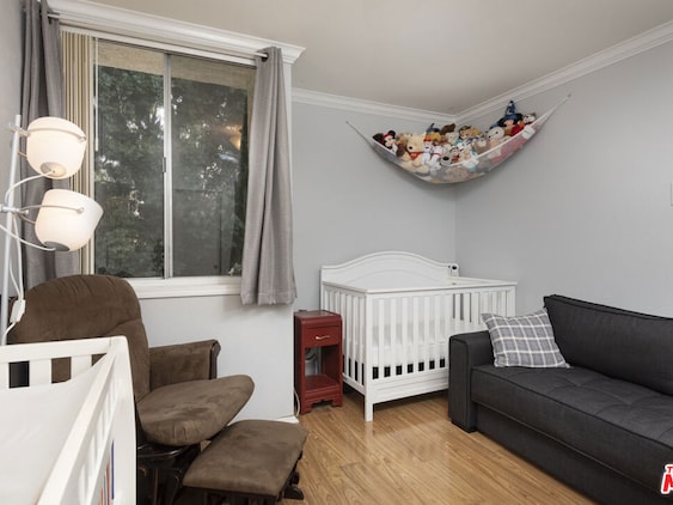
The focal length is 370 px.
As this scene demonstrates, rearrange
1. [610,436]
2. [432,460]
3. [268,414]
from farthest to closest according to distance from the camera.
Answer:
[268,414], [432,460], [610,436]

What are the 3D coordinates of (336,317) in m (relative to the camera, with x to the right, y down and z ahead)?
(0.00, 0.48, 2.72)

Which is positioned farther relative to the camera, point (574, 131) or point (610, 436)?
point (574, 131)

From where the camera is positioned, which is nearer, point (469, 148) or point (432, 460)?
point (432, 460)

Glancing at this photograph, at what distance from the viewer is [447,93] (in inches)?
126

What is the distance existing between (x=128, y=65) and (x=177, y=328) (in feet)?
5.18

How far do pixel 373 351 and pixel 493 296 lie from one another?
1182 mm

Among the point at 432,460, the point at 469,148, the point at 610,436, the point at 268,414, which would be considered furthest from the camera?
the point at 469,148

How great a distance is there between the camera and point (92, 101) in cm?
204

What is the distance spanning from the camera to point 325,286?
10.3ft

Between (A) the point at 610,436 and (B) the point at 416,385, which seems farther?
(B) the point at 416,385

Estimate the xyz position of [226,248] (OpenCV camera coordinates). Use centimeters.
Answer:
(-72, -3, 242)

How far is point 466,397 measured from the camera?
2321mm

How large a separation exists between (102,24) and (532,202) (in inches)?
125

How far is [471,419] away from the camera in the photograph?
2.32m

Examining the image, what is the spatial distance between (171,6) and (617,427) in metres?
2.97

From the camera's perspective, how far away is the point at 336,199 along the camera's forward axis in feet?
10.8

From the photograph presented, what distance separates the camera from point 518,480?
1.84 meters

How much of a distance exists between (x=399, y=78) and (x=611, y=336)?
228 centimetres

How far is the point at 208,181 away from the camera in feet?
7.77

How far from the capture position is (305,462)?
2004mm

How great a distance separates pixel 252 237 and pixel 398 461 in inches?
59.8

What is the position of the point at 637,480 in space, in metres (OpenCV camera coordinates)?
(1.20, 0.91, 1.47)
